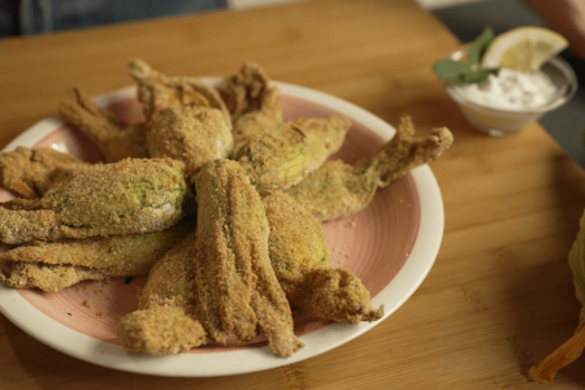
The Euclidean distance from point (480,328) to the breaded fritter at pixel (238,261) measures 141 millimeters.
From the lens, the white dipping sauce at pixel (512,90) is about 579 millimeters away.
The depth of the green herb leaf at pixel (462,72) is 571 millimeters.
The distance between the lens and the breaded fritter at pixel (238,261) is 422 millimeters.
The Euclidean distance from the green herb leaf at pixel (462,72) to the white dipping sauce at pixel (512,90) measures 39 millimeters.
